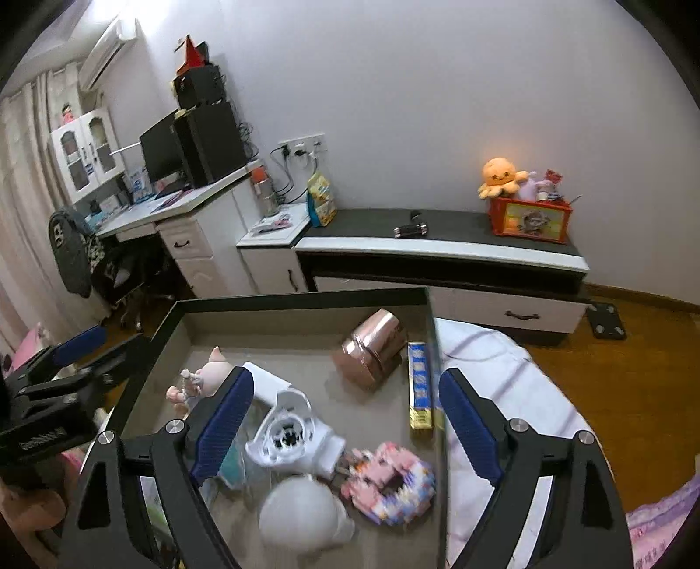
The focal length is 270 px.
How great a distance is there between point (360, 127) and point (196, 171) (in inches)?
29.60

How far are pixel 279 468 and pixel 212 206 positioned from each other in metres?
1.104

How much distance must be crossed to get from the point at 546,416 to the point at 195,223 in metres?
1.141

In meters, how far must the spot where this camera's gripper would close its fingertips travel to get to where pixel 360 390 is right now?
0.101

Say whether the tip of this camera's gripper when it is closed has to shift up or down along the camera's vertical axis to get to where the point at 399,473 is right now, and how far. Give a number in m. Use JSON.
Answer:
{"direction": "down", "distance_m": 0.073}

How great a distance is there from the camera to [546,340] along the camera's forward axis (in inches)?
36.35

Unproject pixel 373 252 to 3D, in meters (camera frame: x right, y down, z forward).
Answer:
(0.104, -0.171, 0.955)

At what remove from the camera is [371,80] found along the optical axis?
2.703ft

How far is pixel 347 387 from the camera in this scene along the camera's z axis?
22.5 cm

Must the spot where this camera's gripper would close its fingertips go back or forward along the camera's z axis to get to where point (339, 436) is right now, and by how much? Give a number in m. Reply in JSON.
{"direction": "forward", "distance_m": 0.063}

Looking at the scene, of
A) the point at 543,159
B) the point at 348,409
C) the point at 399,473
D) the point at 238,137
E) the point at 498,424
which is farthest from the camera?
the point at 238,137

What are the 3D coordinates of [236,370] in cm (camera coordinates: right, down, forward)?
(-4.5, 2.9, 10.4)

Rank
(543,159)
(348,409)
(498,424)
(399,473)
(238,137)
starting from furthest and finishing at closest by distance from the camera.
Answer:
(238,137) > (543,159) > (348,409) > (399,473) > (498,424)

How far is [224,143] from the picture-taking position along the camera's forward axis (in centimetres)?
100.7

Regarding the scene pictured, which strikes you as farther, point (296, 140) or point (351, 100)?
point (296, 140)

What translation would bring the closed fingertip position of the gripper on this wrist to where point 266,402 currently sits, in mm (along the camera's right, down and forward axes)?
(-58, 39, 53)

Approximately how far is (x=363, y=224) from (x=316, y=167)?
0.376m

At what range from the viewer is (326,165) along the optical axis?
45.57 inches

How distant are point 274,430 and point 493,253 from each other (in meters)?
0.906

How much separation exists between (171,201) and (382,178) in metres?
0.987

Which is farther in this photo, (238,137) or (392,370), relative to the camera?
(238,137)

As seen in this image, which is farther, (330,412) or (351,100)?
(351,100)

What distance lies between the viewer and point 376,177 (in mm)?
1128

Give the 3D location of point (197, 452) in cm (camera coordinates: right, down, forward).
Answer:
(-4.2, 4.4, 6.1)

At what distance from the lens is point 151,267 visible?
4.788ft

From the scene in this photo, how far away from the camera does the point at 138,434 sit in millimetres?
185

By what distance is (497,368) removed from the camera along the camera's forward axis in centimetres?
20.6
